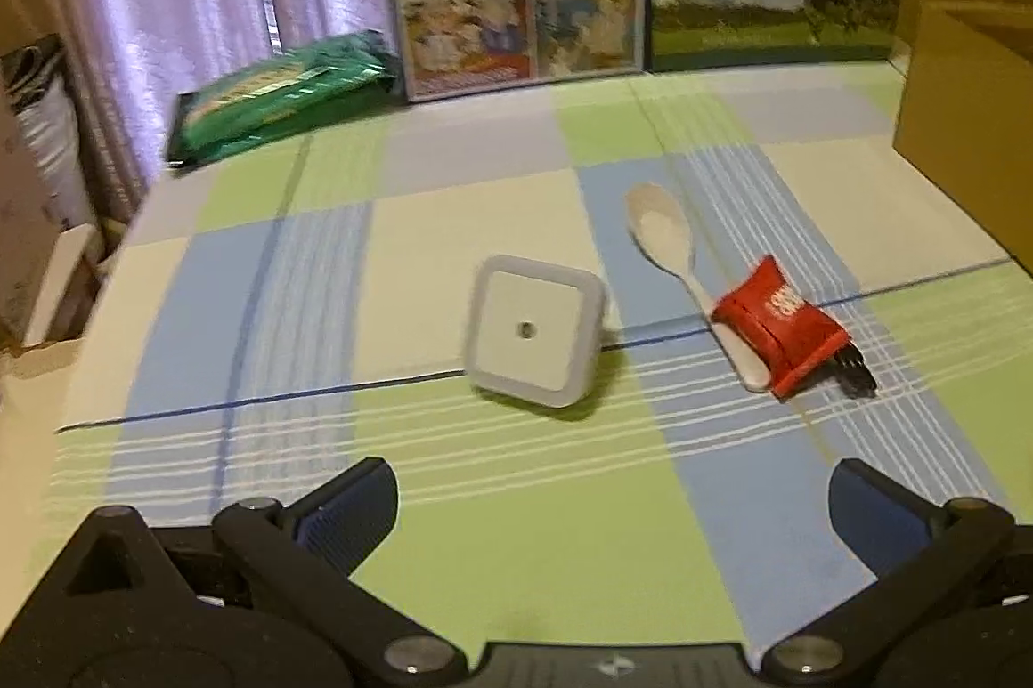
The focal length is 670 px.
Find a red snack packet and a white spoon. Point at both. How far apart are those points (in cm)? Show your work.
Red snack packet: at (780, 326), depth ≈ 32.3 cm
White spoon: at (662, 233), depth ≈ 40.4 cm
Offset across the image ≈ 7.6 cm
Depth offset = 40.4 - 32.3 = 8.1 cm
Straight-line distance = √(offset across the image² + depth offset²) = √(7.6² + 8.1²) = 11.1 cm
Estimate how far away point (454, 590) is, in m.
0.245
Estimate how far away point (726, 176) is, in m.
0.468
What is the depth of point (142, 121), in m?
1.233
